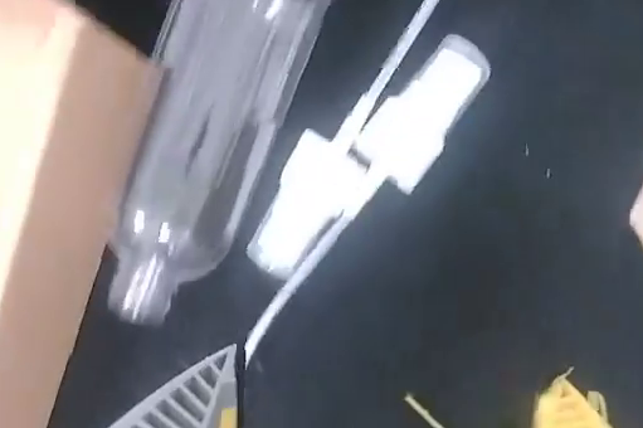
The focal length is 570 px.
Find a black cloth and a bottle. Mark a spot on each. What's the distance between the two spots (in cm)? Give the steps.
Black cloth: pixel (488, 282), depth ≈ 19.4 cm
Bottle: pixel (234, 44), depth ≈ 18.7 cm
Difference across the image ≈ 11.5 cm
Depth difference = 19.4 - 18.7 = 0.7 cm
Total distance = √(difference across the image² + depth difference²) = √(11.5² + 0.7²) = 11.5 cm
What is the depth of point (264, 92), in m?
0.20
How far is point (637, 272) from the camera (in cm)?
18.5
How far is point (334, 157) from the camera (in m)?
0.20
